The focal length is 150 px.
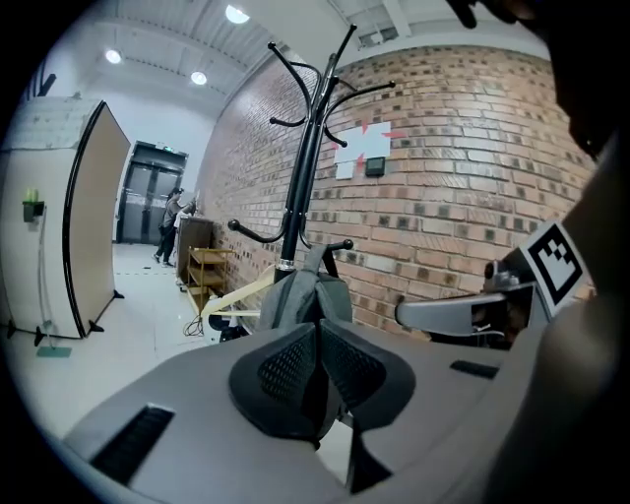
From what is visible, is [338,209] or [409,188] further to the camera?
[338,209]

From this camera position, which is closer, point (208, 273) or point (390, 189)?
point (390, 189)

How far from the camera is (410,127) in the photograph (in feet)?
1.599

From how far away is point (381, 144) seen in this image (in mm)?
574

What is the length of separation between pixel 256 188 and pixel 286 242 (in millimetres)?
1111

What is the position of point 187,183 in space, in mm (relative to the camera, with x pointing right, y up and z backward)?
(-3706, 1930, -3252)

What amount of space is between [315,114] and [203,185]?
3773 millimetres

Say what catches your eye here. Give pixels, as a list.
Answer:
- backpack (306, 296)

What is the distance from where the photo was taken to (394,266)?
54.6 centimetres

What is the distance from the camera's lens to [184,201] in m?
2.958

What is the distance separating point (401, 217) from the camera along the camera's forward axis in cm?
53.5

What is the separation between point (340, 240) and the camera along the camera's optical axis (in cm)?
69.6

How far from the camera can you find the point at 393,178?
1.811 ft

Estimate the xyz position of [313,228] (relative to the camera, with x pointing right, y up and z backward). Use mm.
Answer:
(-17, 118, -796)

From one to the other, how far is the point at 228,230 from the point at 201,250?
44.4cm

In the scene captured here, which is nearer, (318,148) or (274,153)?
(318,148)

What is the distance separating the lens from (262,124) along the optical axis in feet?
4.199

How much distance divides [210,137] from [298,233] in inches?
220.29
